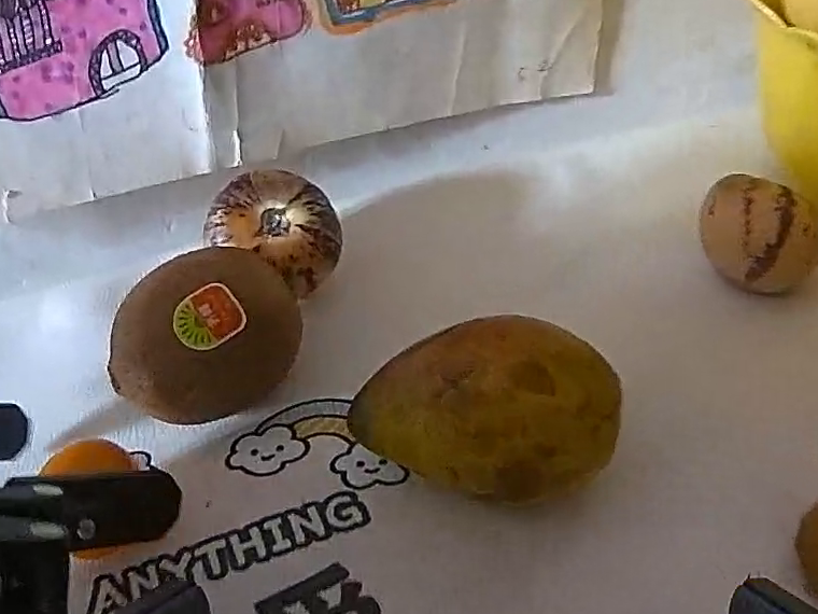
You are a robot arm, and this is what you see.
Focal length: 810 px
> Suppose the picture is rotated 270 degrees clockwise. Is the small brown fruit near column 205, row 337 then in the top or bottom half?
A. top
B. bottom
B
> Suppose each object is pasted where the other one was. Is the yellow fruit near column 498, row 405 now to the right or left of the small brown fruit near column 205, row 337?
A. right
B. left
B
